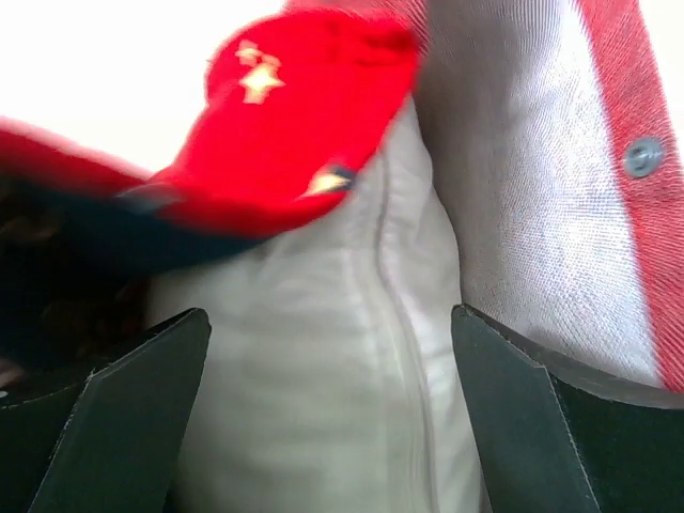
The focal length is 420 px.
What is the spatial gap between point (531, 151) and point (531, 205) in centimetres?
2.1

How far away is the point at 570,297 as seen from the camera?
0.466 feet

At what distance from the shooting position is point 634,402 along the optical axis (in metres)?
0.062

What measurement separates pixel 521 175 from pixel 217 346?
5.32 inches

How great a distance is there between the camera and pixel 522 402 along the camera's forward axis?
9.1cm

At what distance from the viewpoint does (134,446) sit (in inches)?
3.78

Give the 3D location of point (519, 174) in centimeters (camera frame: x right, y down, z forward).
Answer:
(7.0, -3.4, 16.7)

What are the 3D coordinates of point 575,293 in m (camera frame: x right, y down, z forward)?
(0.077, 0.011, 0.140)

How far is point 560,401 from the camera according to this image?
0.244 feet

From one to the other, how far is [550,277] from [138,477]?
0.461 ft

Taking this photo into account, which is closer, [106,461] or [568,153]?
[106,461]

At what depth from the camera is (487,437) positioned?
11.3cm

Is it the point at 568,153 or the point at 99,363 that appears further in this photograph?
the point at 568,153

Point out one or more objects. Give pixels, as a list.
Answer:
- snap button (642, 156)
- white pillow (321, 375)
- pillowcase (289, 118)

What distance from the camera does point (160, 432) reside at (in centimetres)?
10.9

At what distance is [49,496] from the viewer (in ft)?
0.231

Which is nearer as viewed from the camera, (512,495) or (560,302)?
(512,495)

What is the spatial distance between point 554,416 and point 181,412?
0.098 metres
